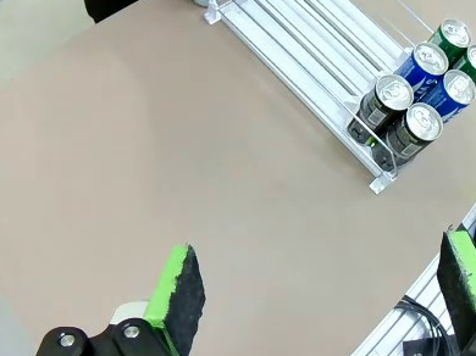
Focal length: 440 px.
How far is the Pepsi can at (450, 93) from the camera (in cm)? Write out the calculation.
True span ≈ 4.5 cm
Opposite edges: (439, 83), (464, 107)
Apparent span = sqrt((464 - 439)^2 + (107 - 83)^2) = 35 px
Depth = focal length * true span / apparent span = 440 * 4.5 / 35 = 56.6 cm
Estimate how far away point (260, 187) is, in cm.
58.5
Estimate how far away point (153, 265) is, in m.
0.51
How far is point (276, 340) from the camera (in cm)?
50.4
